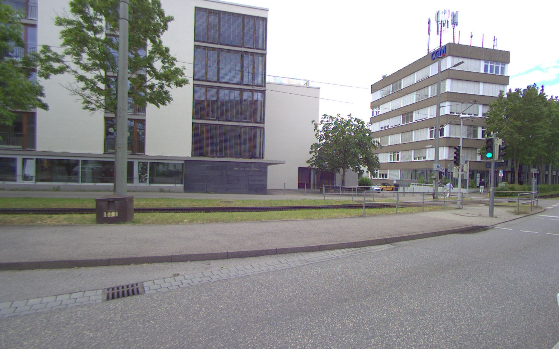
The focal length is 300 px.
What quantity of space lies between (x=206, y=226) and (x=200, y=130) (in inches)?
605

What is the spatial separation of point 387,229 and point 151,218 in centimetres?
657

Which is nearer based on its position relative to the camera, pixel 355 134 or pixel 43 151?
pixel 43 151

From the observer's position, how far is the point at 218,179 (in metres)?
21.0

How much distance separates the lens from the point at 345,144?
28.6 meters

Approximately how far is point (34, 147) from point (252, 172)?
13.7 meters

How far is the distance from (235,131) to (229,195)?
644 cm

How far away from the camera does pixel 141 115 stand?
2092 centimetres

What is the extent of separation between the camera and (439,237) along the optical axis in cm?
775

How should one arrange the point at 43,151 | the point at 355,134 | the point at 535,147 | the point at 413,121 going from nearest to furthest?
the point at 43,151, the point at 355,134, the point at 535,147, the point at 413,121

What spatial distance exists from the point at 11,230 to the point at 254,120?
1770cm

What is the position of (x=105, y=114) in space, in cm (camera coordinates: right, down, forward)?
(-1193, -395, 2059)

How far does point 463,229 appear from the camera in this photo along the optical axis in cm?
930

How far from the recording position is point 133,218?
8343mm

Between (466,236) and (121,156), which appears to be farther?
(121,156)

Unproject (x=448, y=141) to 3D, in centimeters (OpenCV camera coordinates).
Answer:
(2591, -489, 4529)

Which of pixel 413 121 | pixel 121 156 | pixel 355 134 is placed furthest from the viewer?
pixel 413 121

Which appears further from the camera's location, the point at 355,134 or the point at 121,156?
the point at 355,134

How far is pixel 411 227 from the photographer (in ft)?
28.0

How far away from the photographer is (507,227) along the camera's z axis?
9.76 metres

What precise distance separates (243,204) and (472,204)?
14054 millimetres

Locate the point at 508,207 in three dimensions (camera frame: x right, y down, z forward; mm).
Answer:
(12808, 1751, 16524)

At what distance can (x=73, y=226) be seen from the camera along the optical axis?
712 centimetres
